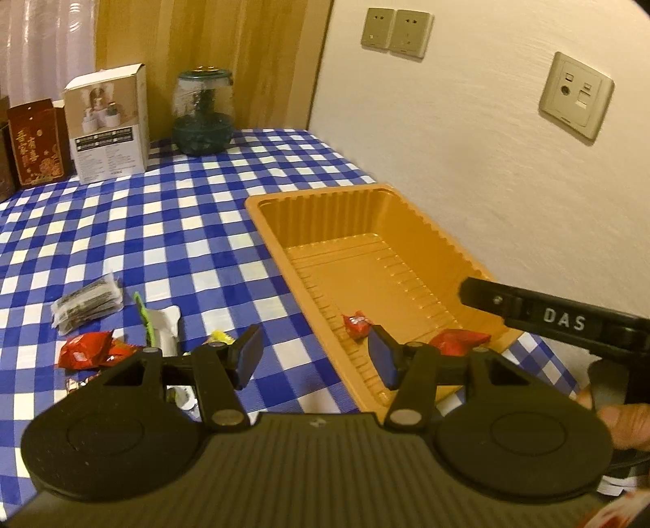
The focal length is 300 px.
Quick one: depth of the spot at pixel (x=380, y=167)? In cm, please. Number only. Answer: 55.5
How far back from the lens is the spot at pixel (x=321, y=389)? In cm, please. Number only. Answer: 24.5
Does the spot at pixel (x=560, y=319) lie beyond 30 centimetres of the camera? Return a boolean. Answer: False
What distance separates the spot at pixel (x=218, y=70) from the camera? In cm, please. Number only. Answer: 46.5
